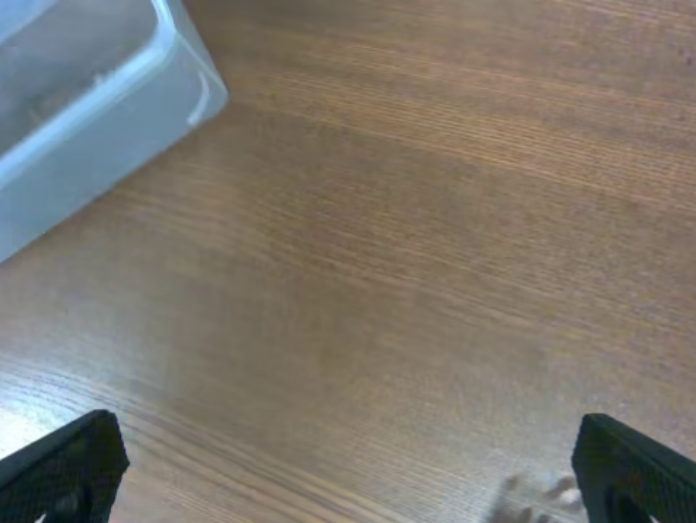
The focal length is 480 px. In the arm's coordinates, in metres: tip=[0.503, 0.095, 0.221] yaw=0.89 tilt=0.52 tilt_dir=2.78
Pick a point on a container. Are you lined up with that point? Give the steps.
Container: pixel (43, 89)
Where the gripper would land: (405, 334)
Offset right in the image ≈ -0.295 m
Offset up in the image ≈ 0.191 m
Image right, in the arm's axes = (cos(yaw), sin(yaw)) = (cos(0.89), sin(0.89)) = (0.629, 0.777)
Image up, in the arm's axes = (-sin(yaw), cos(yaw)) = (-0.777, 0.629)
Move = offset right × image right + offset up × image up = -0.295 × (0.629, 0.777) + 0.191 × (-0.777, 0.629) = (-0.334, -0.109) m
Target = tip + move = (0.503, 0.095) + (-0.334, -0.109) = (0.169, -0.014) m
Length of the move = √((-0.334)² + (-0.109)²) = 0.351 m
Lined up (within 0.02 m)? 0.351 ≥ 0.02, so no
